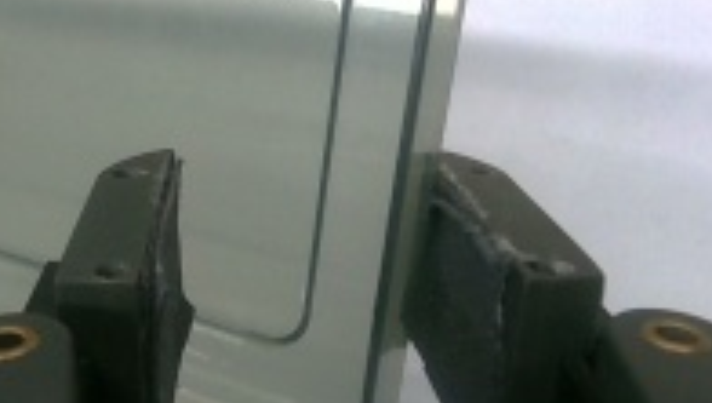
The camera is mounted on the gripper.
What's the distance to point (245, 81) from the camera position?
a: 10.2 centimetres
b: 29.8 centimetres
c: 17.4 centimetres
c

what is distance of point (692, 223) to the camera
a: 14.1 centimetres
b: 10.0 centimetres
a

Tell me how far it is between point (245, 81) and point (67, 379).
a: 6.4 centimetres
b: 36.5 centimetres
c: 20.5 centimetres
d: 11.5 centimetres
d

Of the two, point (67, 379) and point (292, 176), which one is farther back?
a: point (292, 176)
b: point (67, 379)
a

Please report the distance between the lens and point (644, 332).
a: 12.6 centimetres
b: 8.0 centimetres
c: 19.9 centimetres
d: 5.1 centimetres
b

